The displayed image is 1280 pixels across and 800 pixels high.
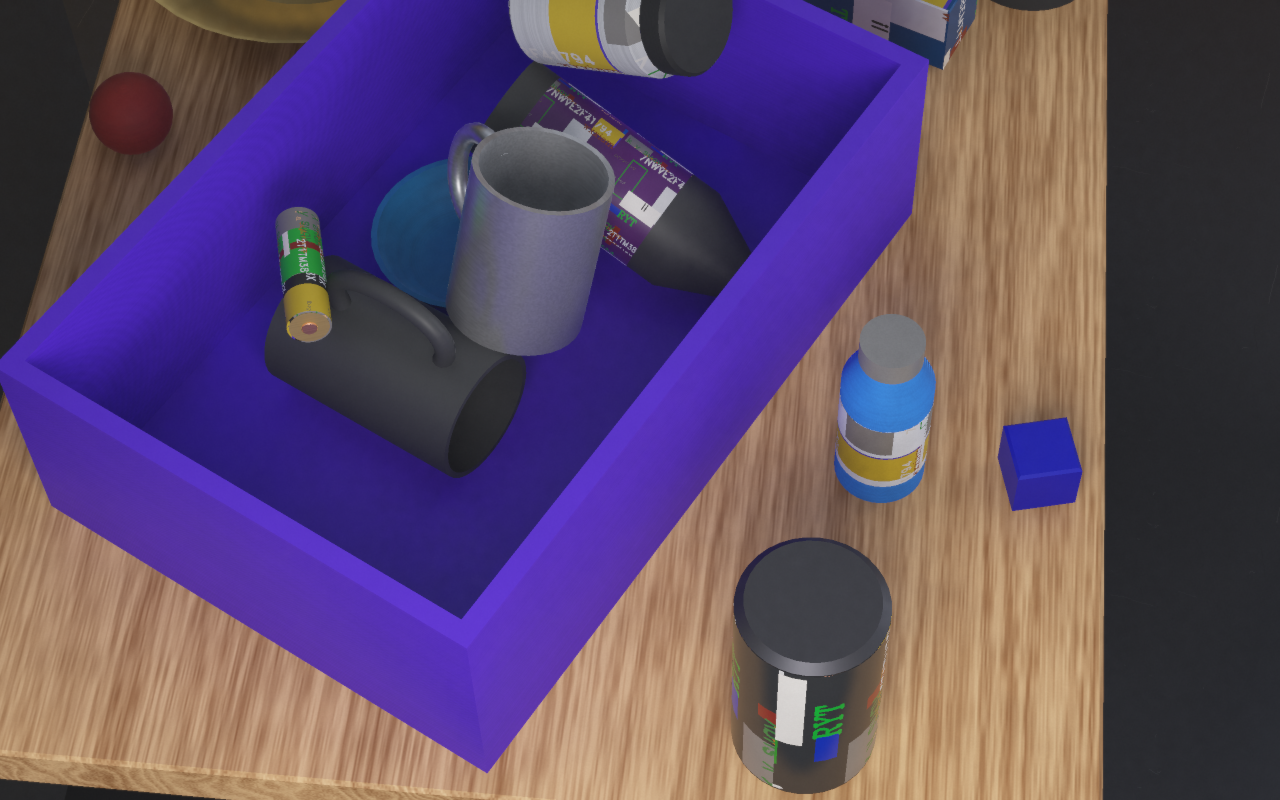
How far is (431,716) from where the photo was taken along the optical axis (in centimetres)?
112.4

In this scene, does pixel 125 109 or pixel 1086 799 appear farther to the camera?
pixel 125 109

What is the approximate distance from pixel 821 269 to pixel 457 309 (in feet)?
0.582

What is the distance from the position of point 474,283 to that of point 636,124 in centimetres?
20.8

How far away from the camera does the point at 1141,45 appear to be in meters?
2.366

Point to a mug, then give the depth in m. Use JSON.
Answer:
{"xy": [401, 371], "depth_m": 1.180}

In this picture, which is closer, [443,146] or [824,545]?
[824,545]

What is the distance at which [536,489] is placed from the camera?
1.216 metres

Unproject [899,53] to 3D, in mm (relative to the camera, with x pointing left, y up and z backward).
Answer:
(-125, 167, -1211)

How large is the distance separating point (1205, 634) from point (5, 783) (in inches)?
36.96

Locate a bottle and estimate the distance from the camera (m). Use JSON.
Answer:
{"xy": [885, 411], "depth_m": 1.148}

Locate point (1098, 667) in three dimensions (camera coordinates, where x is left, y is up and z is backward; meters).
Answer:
(-0.211, -0.123, -1.160)

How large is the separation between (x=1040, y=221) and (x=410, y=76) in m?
0.336

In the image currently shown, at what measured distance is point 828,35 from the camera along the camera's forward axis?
4.014ft

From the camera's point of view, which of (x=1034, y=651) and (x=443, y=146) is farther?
(x=443, y=146)

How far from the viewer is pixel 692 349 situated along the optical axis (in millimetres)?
1118

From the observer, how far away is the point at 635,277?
1.285 meters

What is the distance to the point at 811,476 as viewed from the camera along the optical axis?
1221mm

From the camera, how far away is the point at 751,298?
1.145 metres
